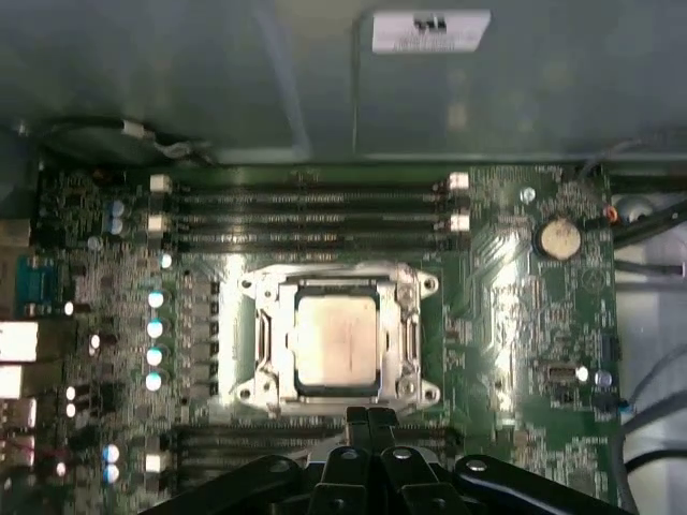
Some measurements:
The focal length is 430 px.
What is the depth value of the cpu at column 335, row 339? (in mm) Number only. 214
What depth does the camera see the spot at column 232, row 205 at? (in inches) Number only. 8.9
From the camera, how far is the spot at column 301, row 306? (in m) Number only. 0.216
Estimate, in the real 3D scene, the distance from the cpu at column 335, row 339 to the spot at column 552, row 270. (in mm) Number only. 119
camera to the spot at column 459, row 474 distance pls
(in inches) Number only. 4.2
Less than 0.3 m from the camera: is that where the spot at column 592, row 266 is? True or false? True
